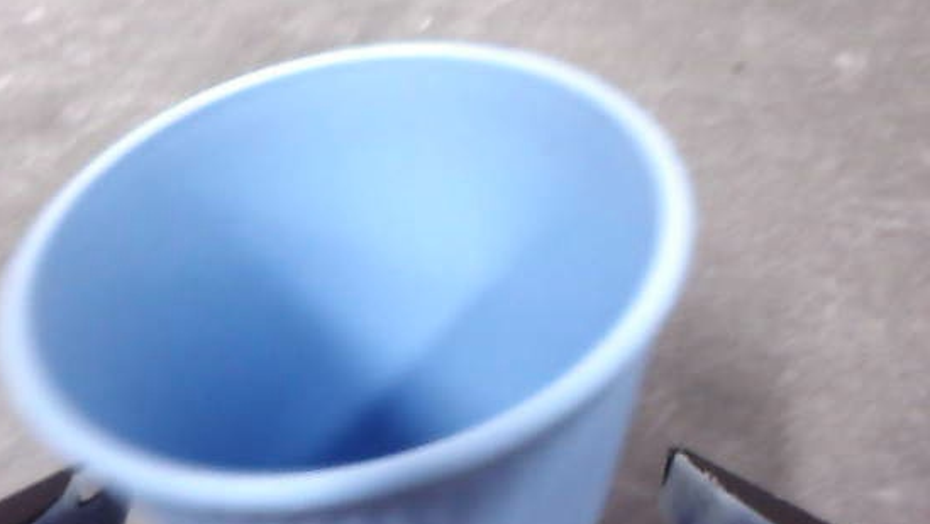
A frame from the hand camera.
Vertical misalignment, gripper frame, to the cup near (x=353, y=304): how much and which way? Reply in plain English.
Answer: You need 2.1 cm up.
If I'm looking through this camera, how far away is the cup near (x=353, y=304)? Reply in plain English.
Answer: The depth is 14.9 cm.
How far left or right should I steer the arm to line up with the cup near (x=353, y=304)? Reply in plain English.
Answer: Around 0.9 cm left.
